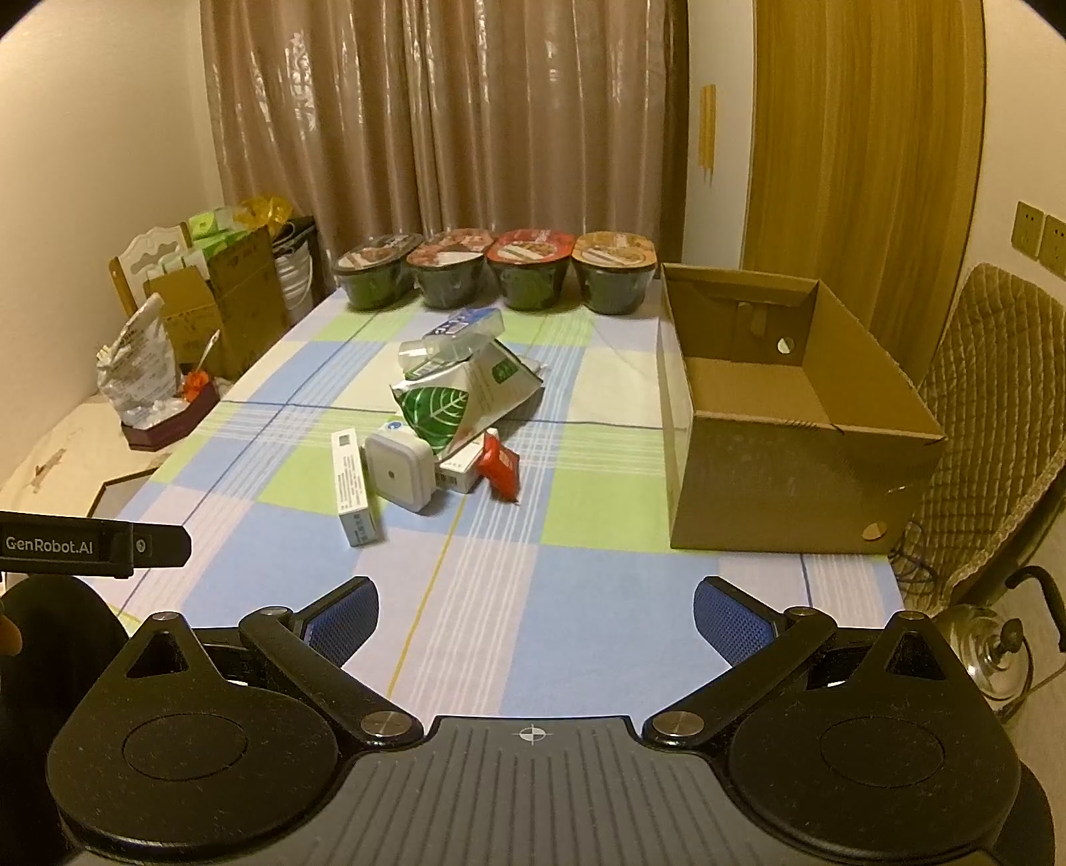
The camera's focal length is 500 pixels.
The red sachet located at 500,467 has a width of 0.055 metres.
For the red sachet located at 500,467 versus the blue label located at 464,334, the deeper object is the blue label.
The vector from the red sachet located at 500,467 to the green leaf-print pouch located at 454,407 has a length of 0.073 metres.
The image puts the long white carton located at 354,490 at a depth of 0.400 metres.
